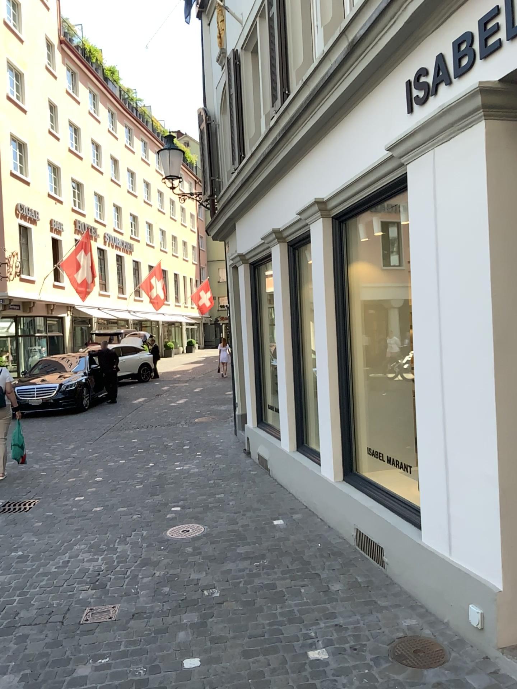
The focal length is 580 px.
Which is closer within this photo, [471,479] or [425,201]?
[471,479]

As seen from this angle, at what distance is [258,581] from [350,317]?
2183mm

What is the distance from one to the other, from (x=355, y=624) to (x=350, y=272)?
271 centimetres

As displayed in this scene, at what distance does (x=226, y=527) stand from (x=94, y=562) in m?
1.12

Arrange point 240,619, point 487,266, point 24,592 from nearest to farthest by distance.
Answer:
1. point 487,266
2. point 240,619
3. point 24,592

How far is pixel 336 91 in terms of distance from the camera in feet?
12.5

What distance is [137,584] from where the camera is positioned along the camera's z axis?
3.88 m

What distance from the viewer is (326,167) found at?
14.8 ft

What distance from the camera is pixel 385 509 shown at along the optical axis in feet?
12.7

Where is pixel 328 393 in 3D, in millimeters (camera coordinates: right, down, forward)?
(579, 424, 4840)

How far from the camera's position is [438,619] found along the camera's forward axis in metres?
3.14

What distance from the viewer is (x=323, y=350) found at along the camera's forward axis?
488cm

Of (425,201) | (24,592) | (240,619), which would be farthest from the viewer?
(24,592)

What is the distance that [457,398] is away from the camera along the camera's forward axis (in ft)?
9.76

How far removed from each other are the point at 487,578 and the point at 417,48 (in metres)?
2.76

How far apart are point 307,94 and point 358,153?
81 centimetres

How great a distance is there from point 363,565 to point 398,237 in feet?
8.40

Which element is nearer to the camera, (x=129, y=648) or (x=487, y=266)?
(x=487, y=266)

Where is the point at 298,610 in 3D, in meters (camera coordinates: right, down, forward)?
(0.23, 1.56, 3.34)

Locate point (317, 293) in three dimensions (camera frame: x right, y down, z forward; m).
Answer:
(0.49, -0.41, 4.86)

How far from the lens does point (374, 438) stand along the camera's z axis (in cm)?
487

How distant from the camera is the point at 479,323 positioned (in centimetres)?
274

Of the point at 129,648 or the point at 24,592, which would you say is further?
the point at 24,592
